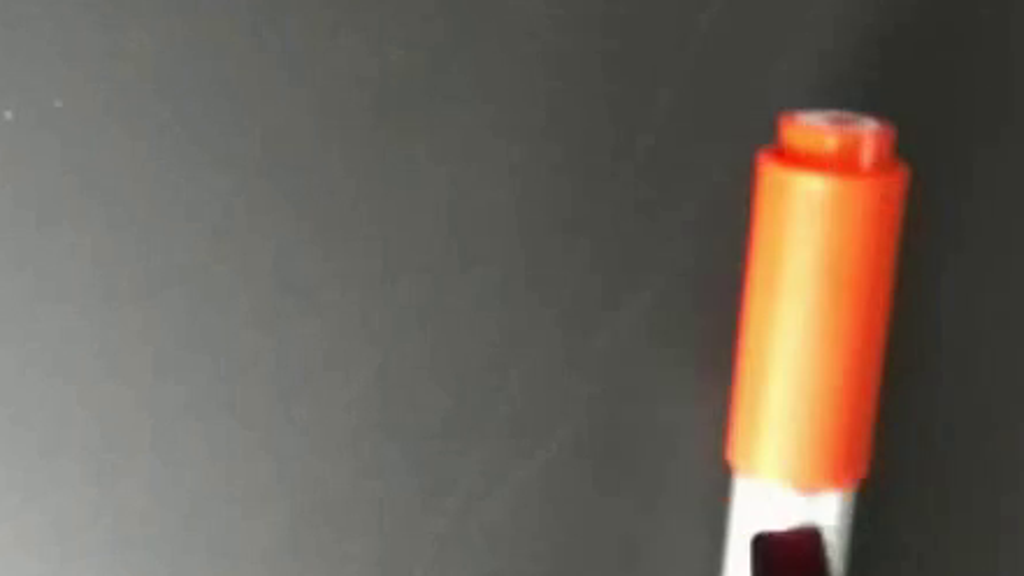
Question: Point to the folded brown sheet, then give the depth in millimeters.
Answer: The camera can't see the folded brown sheet from here.

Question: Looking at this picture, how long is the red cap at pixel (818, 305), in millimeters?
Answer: 51 mm.

